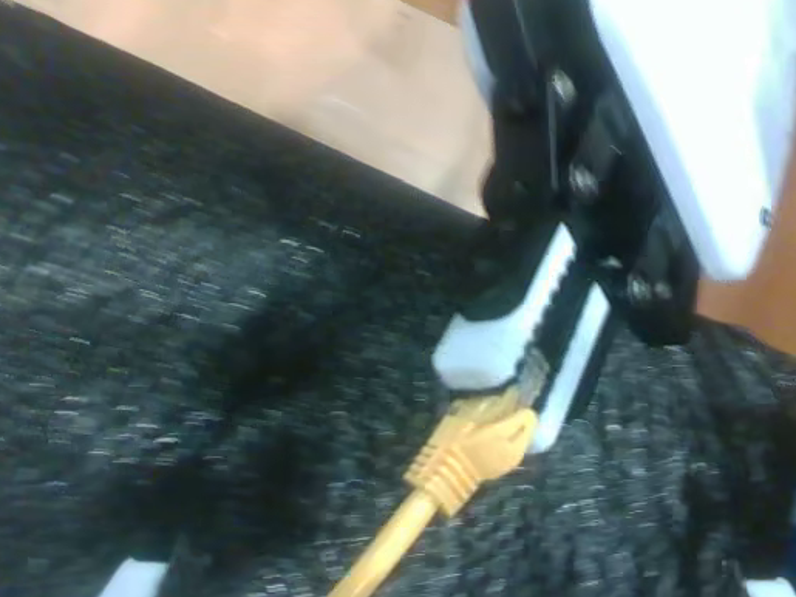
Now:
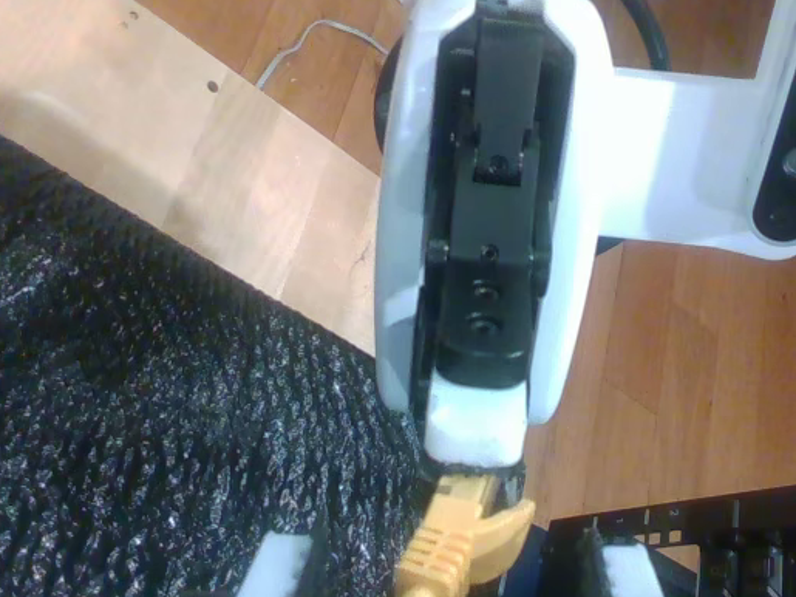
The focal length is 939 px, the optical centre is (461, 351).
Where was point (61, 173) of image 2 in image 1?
[338, 152]
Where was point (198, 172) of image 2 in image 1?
[470, 146]
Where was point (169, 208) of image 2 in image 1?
[446, 181]
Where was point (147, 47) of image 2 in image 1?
[417, 42]
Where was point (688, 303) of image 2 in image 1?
out of view
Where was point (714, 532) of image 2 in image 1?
out of view
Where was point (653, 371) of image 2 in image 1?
out of view
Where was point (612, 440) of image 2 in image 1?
out of view
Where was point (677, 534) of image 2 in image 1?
out of view
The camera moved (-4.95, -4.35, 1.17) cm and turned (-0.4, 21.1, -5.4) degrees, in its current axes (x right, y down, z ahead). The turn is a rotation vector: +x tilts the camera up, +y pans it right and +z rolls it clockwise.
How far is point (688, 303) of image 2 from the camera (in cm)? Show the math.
Same point in image 1: out of view, so can't triangulate
Estimated depth: about 237.8 cm
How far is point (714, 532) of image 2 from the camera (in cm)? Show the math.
Same point in image 1: out of view, so can't triangulate
Estimated depth: about 57.1 cm
